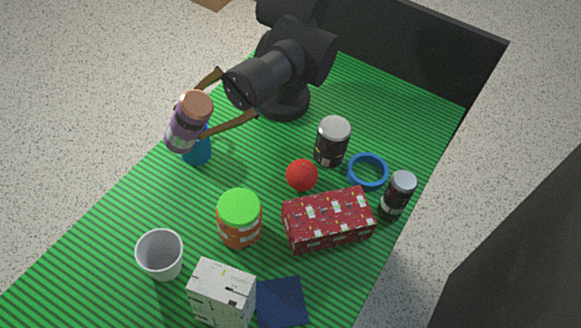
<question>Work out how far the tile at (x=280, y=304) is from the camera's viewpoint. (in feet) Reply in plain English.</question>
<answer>Looking through the camera, the tile at (x=280, y=304) is about 2.8 ft away.</answer>
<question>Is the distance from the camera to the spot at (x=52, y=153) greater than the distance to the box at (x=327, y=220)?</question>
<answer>yes</answer>
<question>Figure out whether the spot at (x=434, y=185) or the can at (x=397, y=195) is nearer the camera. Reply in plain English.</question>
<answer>In the depth comparison of the can at (x=397, y=195) and the spot at (x=434, y=185), the closer one is the can at (x=397, y=195).</answer>
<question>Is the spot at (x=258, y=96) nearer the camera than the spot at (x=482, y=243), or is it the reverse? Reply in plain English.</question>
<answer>Between the spot at (x=482, y=243) and the spot at (x=258, y=96), the nearer to the camera turns out to be the spot at (x=258, y=96).</answer>
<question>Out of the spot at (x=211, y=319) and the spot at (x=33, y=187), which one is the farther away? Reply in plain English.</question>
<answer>Looking at the spot at (x=211, y=319) and the spot at (x=33, y=187), the one further back is the spot at (x=33, y=187).</answer>
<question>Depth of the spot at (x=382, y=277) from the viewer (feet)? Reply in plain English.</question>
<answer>The estimated depth of the spot at (x=382, y=277) from the camera is 5.9 ft.</answer>
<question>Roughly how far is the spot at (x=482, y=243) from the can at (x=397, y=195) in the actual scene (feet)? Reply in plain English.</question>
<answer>The distance from the spot at (x=482, y=243) to the can at (x=397, y=195) is 2.7 ft.</answer>
